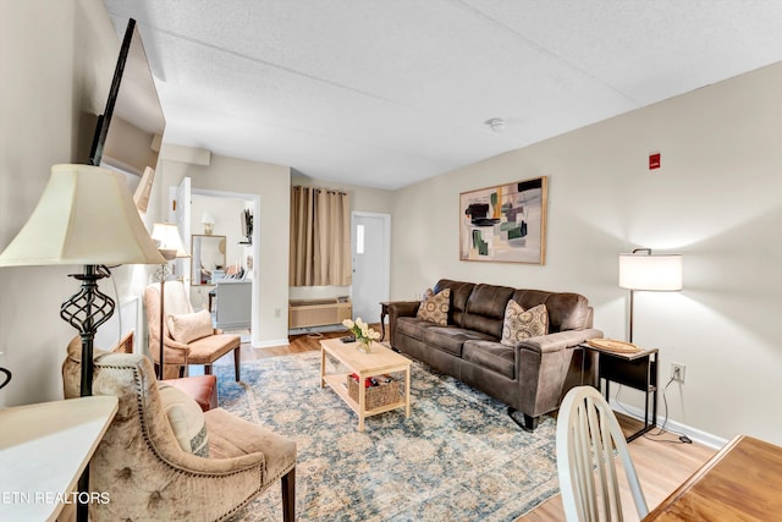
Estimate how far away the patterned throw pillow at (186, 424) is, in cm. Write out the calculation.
Endpoints: (172, 385), (203, 457)
Actual size ≈ 25.6 cm
Size in the image = √((203 - 172)² + (457 - 385)²) = 78 px
Focal length ≈ 320 px
Distance from the camera = focal length · actual size / size in the image = 320 · 25.6 / 78 = 105.0 cm
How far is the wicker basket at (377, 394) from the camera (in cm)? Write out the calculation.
Endpoints: (347, 392), (402, 393)
Actual size ≈ 40.6 cm
Size in the image = √((402 - 347)² + (393 - 392)²) = 55 px
Distance from the camera = focal length · actual size / size in the image = 320 · 40.6 / 55 = 236.2 cm
